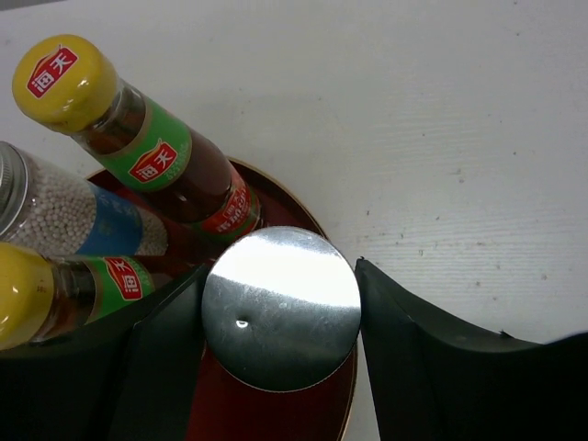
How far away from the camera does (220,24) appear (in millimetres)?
358

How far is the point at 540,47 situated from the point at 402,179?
0.162 metres

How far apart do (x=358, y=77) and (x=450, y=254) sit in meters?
0.170

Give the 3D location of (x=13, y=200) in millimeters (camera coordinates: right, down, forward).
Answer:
(-133, -11, 168)

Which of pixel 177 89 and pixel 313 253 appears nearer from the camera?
pixel 313 253

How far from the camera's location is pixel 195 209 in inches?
7.93

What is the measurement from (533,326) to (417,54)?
9.30 inches

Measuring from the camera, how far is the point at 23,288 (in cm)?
10.4

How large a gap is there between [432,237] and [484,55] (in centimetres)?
16.6

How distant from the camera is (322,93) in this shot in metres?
0.320

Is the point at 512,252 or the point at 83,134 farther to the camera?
the point at 512,252

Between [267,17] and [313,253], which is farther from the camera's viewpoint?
[267,17]

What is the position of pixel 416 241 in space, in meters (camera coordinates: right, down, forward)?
(0.092, 0.013, 0.275)

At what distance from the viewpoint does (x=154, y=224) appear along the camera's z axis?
290 millimetres

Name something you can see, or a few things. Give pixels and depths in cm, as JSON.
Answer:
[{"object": "flat silver lid", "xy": [280, 308], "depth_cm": 12.4}, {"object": "sauce bottle", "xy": [147, 147], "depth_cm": 15.2}]

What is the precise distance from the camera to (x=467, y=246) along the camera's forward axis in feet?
0.881

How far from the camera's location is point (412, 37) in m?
0.319

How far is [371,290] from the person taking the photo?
0.361 feet
